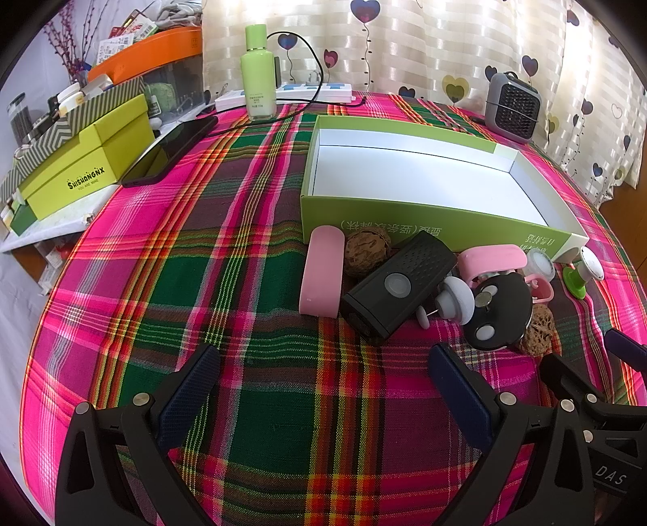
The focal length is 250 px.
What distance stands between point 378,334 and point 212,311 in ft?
0.29

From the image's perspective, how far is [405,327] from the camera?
12.0 centimetres

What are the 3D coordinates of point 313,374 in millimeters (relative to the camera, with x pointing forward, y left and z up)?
(104, 4, -44)

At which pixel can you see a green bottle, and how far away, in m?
(259,73), 0.246 m

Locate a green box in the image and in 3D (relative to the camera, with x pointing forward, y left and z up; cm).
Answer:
(404, 211), at (13.4, -4.7, 3.7)

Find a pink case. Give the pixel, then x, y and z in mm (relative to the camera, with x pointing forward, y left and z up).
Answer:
(322, 271), at (115, 1, 2)

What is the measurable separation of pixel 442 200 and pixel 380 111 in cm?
25.2

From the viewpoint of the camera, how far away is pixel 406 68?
39.2 centimetres

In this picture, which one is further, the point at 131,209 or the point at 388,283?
the point at 131,209

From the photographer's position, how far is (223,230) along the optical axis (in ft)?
0.54

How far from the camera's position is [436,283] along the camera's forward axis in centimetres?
11.1

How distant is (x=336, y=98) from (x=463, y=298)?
406mm

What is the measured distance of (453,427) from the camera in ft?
0.29

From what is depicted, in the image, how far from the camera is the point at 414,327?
12.0 cm

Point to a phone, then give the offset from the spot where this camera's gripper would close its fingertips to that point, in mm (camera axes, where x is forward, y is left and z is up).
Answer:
(170, 152), offset (108, 189, 187)

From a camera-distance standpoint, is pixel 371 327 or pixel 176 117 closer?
pixel 371 327

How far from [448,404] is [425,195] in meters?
0.16

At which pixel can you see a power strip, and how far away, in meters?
[283,95], 0.348 meters

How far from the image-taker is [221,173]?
0.21m

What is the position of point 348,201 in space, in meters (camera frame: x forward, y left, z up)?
(0.134, -0.014, 0.041)

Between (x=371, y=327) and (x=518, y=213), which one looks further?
(x=518, y=213)

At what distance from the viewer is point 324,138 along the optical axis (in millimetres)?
233
